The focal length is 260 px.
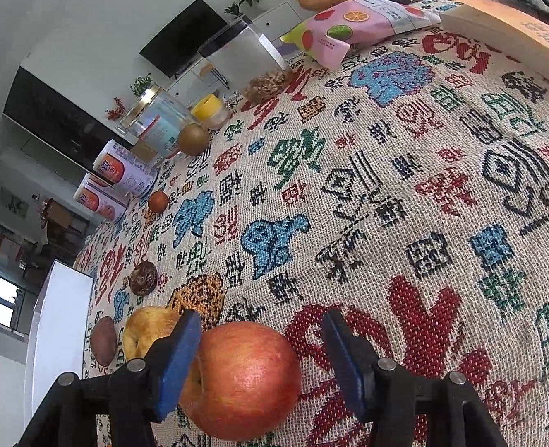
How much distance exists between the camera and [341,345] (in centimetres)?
8.0

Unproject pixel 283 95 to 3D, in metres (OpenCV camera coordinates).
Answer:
(0.013, -0.169, 0.305)

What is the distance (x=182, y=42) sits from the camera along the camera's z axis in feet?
6.589

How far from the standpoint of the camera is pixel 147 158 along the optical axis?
2.497m

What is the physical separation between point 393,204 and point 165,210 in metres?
0.303

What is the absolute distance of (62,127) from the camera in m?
2.218

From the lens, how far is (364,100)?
20.8 centimetres

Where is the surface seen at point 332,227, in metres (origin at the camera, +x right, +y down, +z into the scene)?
(0.038, 0.002, 0.166)

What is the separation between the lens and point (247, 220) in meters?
0.217

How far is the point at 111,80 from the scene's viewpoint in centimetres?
211.7

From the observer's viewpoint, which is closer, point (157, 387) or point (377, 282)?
point (157, 387)

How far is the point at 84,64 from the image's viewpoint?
6.036 ft

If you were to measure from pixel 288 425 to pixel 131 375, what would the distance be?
0.100m

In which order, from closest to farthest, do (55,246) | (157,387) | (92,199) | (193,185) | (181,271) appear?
(157,387), (181,271), (193,185), (92,199), (55,246)

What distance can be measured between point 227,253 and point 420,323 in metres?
0.155

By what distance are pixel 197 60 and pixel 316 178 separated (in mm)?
2697

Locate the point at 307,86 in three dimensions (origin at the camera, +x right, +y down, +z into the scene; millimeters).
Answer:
(42, -170, 283)

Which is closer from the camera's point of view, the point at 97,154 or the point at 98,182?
the point at 98,182

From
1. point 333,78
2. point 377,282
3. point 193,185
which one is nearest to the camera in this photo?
point 377,282

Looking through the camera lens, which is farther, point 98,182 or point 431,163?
point 98,182

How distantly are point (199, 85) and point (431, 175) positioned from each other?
2719 mm

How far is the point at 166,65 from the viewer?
215.8 centimetres

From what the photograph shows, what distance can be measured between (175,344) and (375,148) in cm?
17.6
